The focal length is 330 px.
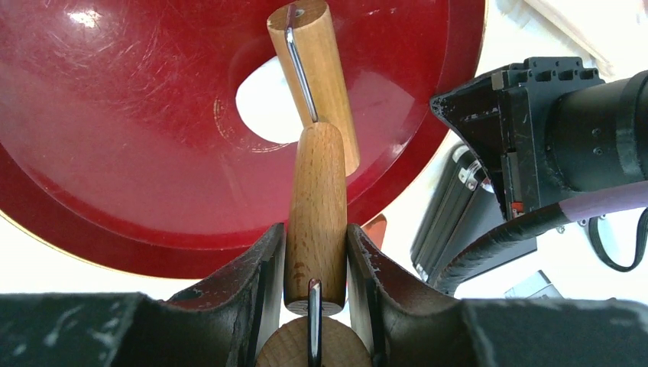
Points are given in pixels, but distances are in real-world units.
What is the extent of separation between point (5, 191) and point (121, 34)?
10.3cm

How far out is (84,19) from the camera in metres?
0.15

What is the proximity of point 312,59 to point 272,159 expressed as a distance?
10.8cm

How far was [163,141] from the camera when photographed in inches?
8.14

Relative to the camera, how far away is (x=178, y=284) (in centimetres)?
30.0

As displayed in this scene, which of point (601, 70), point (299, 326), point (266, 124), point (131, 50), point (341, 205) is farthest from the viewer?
point (601, 70)

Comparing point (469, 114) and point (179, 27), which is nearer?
point (179, 27)

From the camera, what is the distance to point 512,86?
174mm

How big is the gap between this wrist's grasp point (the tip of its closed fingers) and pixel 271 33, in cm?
9.8

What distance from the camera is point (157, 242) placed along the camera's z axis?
25.6cm

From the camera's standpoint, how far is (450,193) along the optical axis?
35.4 cm

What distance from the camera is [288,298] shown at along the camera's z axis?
11.8 cm

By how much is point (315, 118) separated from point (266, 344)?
114mm

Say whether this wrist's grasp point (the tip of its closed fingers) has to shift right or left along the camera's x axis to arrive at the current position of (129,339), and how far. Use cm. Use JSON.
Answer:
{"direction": "left", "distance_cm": 1.9}

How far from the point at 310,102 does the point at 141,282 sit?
22.4cm

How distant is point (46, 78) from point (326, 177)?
5.74 inches

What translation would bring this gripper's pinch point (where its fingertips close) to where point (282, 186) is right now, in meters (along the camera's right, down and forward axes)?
(-0.031, -0.019, 0.128)

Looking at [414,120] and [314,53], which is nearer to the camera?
[314,53]

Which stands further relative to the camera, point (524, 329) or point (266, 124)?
point (266, 124)

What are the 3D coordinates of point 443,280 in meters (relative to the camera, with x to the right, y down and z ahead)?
(0.052, 0.041, 0.143)

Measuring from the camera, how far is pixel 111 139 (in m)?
0.19

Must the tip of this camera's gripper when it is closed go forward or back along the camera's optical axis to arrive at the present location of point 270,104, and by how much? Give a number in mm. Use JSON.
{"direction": "forward", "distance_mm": 65}

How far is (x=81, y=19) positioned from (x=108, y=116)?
0.167ft

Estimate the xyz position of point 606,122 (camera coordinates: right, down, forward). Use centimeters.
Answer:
(12.9, -2.9, 14.9)

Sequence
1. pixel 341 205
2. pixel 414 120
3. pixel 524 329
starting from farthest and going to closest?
pixel 414 120
pixel 341 205
pixel 524 329

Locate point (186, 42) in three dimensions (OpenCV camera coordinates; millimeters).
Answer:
(-74, -77, 175)

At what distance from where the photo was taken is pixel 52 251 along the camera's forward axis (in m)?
0.22
